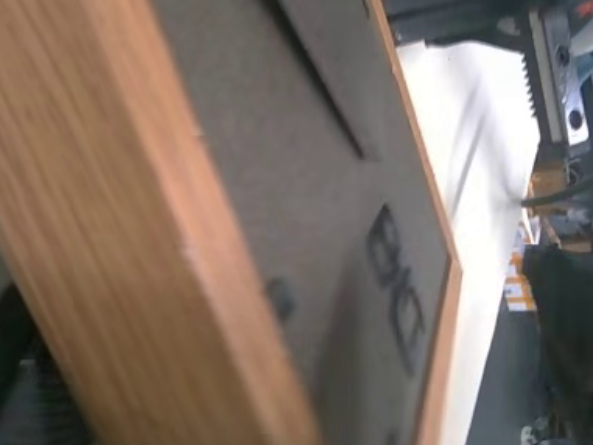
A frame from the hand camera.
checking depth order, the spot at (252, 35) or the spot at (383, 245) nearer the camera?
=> spot at (252, 35)
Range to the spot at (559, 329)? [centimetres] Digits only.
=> 9.0
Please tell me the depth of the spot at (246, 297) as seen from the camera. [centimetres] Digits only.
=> 6.3
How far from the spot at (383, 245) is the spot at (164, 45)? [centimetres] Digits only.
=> 6.2
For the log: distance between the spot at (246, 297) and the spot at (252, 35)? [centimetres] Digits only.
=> 3.7
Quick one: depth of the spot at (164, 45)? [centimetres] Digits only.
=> 6.1
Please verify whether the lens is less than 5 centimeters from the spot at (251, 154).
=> no
